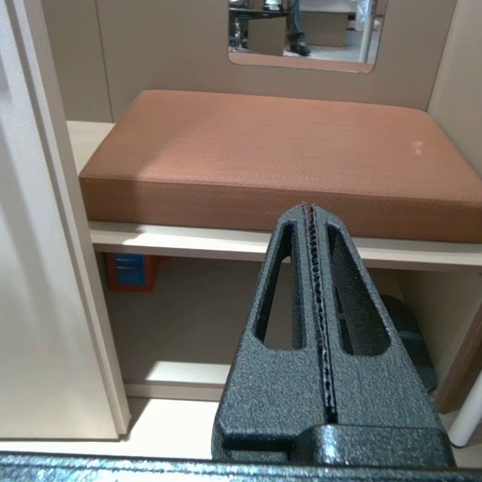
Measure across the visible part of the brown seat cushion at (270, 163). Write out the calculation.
Actual span ≈ 67.9 cm
Edge pixels: (94, 153), (476, 175)
Apparent span = √((476 − 94)² + (175 − 153)²) = 383 px
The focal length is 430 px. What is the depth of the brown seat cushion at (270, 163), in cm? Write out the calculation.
Depth = focal length × actual span / apparent span = 430 × 67.9 / 383 = 76.2 cm
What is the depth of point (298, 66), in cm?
102.2
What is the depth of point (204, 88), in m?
1.050
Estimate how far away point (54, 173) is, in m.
0.529
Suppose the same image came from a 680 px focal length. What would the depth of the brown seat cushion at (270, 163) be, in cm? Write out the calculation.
Depth = focal length × actual span / apparent span = 680 × 67.9 / 383 = 120.6 cm
